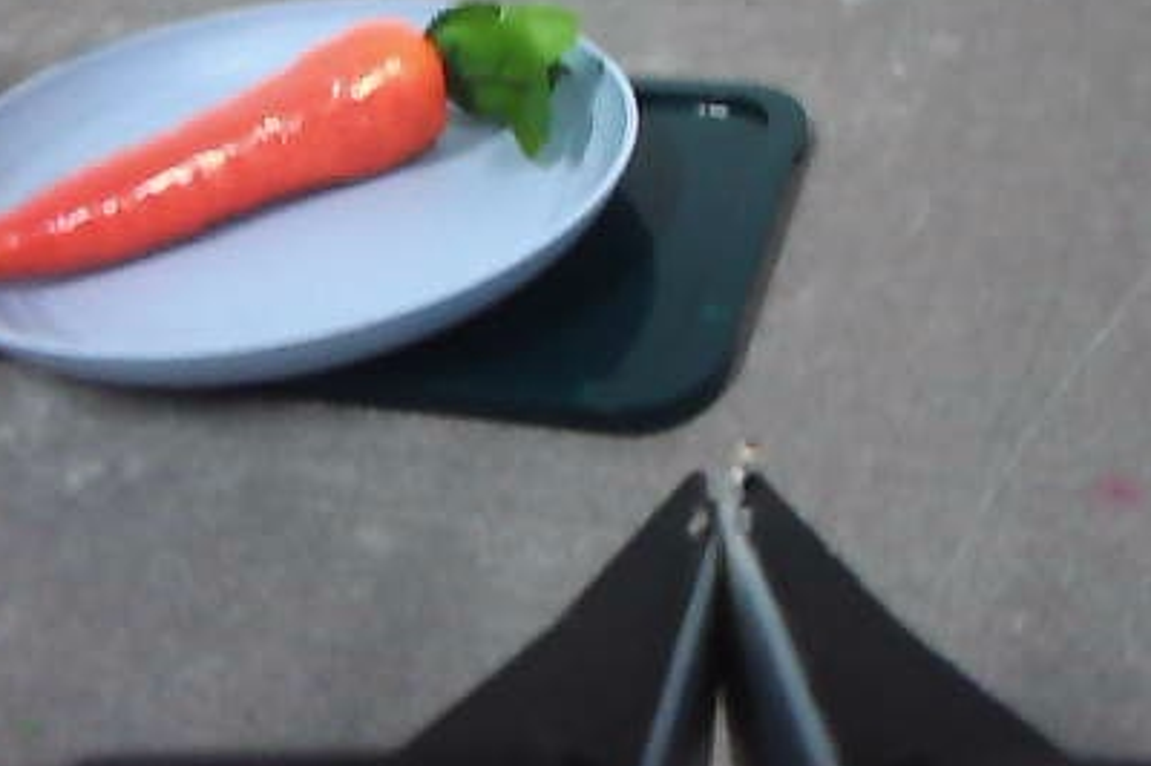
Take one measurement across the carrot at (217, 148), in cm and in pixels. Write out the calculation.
Physical span ≈ 14.6 cm
Opposite edges: (32, 197), (556, 60)
Span in the image = sqrt((556 - 32)^2 + (197 - 60)^2) = 542 px
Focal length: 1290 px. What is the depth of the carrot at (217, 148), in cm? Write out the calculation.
Distance = focal length * physical span / span in the image = 1290 * 14.6 / 542 = 34.7 cm
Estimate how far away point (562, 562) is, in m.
0.282
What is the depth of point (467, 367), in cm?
32.6
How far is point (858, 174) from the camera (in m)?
0.402
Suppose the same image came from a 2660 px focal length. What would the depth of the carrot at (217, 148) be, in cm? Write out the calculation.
Distance = focal length * physical span / span in the image = 2660 * 14.6 / 542 = 71.7 cm
